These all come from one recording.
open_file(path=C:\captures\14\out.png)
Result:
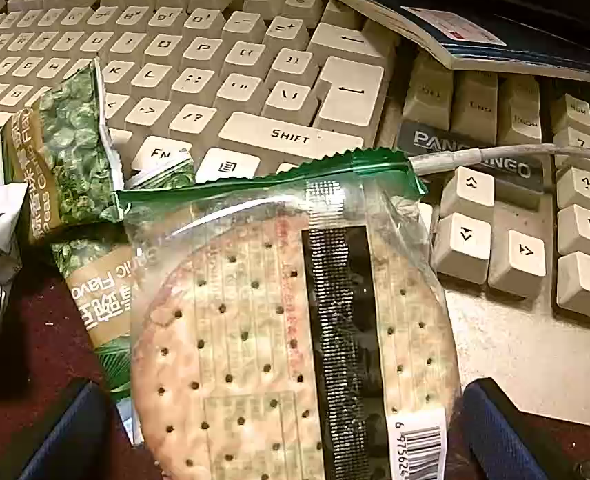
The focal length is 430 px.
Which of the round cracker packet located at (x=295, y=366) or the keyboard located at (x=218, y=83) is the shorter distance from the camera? The round cracker packet
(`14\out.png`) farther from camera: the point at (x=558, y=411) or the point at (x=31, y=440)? The point at (x=558, y=411)
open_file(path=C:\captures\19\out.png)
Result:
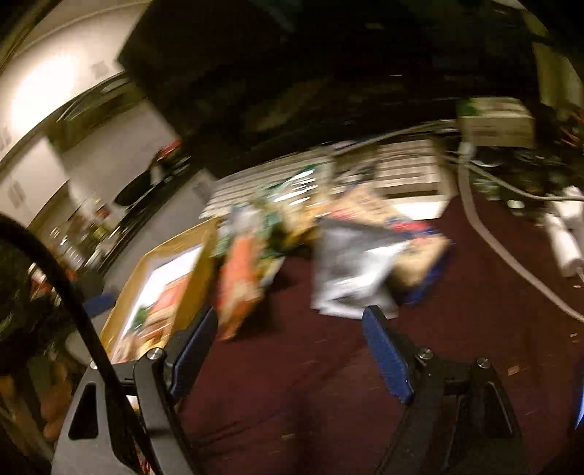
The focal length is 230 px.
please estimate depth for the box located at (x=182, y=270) About 35.0cm
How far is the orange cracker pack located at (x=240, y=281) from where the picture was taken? About 19.3cm
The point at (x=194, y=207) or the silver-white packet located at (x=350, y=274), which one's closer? The silver-white packet located at (x=350, y=274)
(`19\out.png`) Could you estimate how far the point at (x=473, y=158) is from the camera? About 17.5cm
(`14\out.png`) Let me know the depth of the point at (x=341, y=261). About 9.2cm
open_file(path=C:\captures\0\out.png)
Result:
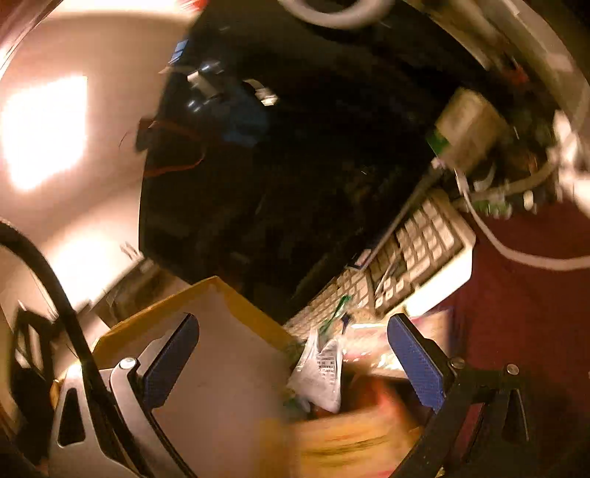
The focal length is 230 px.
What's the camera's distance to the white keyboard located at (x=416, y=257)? About 25.5cm
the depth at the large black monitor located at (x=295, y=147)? About 31.6cm
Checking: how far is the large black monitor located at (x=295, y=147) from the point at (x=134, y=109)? About 189.2cm
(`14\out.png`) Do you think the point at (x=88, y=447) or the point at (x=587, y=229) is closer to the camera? The point at (x=88, y=447)
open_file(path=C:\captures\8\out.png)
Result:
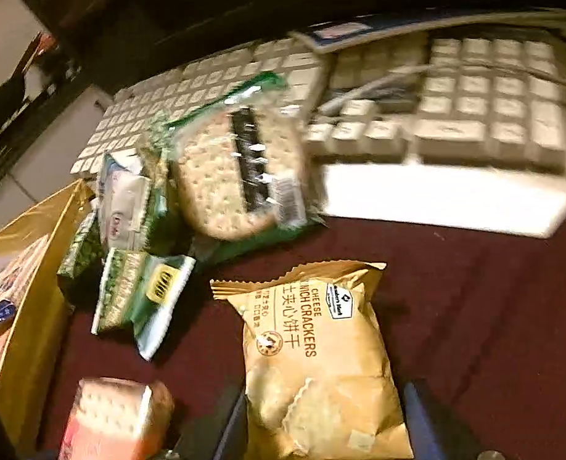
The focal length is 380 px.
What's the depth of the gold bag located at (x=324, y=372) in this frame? About 10.8cm
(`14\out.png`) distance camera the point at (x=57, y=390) About 10.5cm
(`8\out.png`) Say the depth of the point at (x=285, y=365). About 11.2cm
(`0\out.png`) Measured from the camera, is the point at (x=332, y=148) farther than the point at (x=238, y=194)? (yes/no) No
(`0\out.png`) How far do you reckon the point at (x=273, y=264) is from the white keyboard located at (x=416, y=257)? About 26.9cm
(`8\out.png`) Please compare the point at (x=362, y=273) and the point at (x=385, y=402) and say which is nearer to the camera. The point at (x=385, y=402)
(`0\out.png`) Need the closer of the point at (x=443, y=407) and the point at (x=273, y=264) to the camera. The point at (x=443, y=407)
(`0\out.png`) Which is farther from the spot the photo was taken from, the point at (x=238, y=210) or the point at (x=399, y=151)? The point at (x=238, y=210)
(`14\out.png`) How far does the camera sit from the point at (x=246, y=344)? About 8.7cm
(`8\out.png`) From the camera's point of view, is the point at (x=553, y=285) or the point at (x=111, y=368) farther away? The point at (x=111, y=368)
